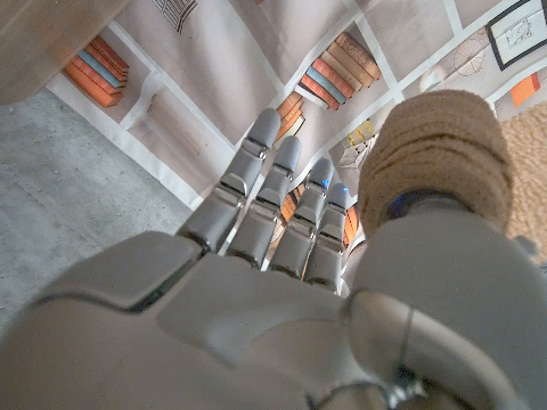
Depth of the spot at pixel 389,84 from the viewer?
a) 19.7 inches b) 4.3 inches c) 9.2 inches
a) 19.7 inches
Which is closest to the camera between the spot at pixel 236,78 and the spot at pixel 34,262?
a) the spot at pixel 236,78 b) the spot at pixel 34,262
b) the spot at pixel 34,262
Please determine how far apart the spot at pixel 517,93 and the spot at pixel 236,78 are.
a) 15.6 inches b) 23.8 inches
b) 23.8 inches
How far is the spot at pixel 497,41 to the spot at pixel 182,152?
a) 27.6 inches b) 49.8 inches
a) 27.6 inches
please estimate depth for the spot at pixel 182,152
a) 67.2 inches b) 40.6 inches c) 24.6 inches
c) 24.6 inches
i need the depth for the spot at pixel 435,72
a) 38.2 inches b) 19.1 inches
b) 19.1 inches
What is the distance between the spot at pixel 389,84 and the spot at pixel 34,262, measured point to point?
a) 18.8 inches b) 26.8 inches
b) 26.8 inches
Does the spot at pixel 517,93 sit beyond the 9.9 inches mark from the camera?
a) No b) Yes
b) Yes
